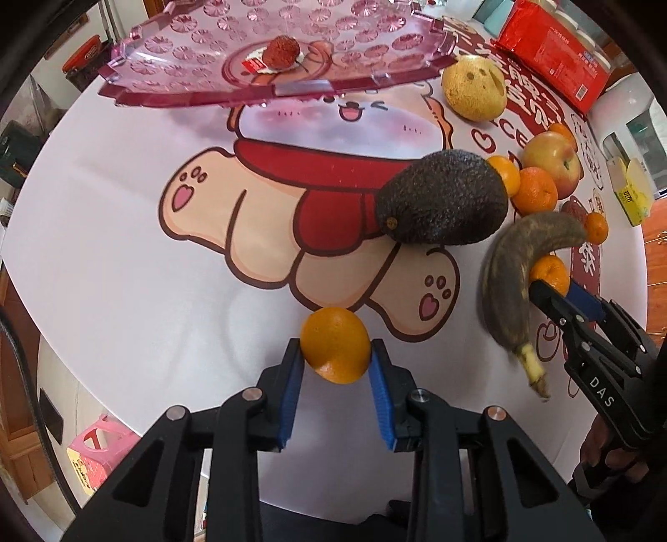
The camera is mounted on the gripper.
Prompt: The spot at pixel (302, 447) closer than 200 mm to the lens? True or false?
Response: True.

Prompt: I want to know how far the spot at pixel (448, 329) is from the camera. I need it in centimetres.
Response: Depth: 15.3 cm.

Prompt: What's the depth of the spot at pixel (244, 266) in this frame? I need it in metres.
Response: The spot at pixel (244, 266) sits about 0.140 m away.

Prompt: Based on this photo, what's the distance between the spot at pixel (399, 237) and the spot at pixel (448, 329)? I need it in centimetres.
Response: approx 7.0 cm

